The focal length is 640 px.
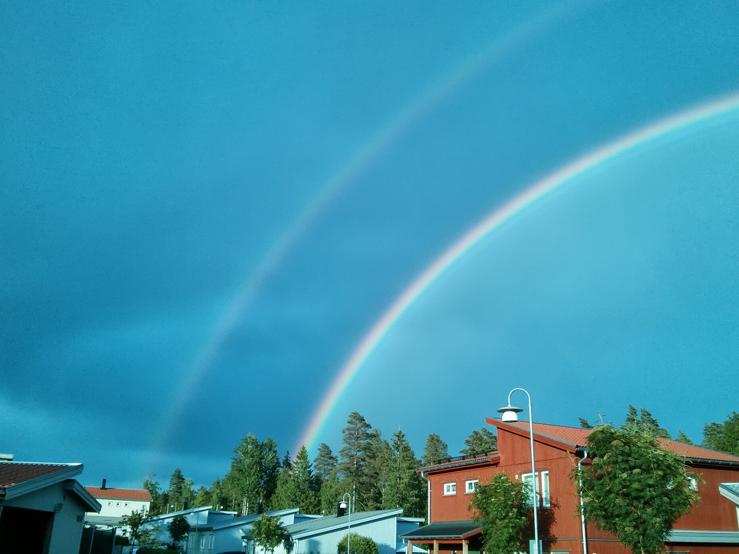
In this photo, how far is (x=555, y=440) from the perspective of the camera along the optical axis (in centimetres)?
3211

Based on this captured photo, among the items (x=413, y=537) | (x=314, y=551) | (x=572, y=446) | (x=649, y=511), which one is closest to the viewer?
(x=649, y=511)

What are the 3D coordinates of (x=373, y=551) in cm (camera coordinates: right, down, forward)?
(35, 2144, 4981)

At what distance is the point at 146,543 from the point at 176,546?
14.2m

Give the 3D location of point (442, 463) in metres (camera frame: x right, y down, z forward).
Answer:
(4.88, 12.52, 42.61)

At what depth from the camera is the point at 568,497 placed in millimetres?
31579

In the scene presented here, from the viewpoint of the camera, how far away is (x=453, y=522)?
3996cm

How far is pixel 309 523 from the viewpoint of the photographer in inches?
2283

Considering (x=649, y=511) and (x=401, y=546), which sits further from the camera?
(x=401, y=546)

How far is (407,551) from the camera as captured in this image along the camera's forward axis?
1612 inches

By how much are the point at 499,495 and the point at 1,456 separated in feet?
83.1

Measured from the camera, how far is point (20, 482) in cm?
2187

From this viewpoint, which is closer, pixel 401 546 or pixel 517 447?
pixel 517 447

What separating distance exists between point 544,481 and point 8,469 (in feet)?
81.6

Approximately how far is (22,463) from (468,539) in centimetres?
2291

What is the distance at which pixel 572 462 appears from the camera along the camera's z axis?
103 ft

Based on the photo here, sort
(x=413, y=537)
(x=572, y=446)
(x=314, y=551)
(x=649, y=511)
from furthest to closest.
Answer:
(x=314, y=551)
(x=413, y=537)
(x=572, y=446)
(x=649, y=511)

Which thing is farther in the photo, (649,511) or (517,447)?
(517,447)

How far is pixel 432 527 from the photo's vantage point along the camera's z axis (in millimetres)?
40102

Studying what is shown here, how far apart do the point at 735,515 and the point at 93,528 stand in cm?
3509

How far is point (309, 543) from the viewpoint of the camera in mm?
50655

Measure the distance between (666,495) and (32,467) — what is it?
2501cm

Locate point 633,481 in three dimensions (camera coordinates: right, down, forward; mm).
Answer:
(10402, 8071, 25034)
